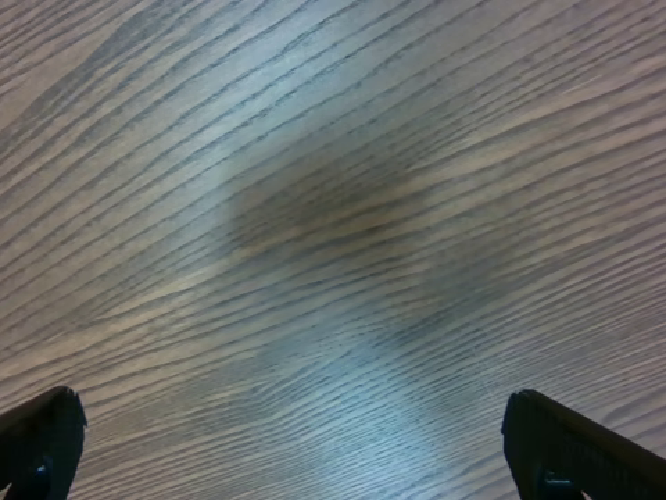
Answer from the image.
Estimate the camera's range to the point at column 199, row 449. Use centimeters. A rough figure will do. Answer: Depth: 25 cm.
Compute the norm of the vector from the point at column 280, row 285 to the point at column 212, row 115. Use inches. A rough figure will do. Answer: Roughly 4 in.
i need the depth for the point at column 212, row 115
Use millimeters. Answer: Estimated at 210 mm.
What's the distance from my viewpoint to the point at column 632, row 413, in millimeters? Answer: Around 253 mm.
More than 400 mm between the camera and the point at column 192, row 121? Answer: nope
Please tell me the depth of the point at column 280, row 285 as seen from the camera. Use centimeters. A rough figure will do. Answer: Roughly 23 cm from the viewpoint.
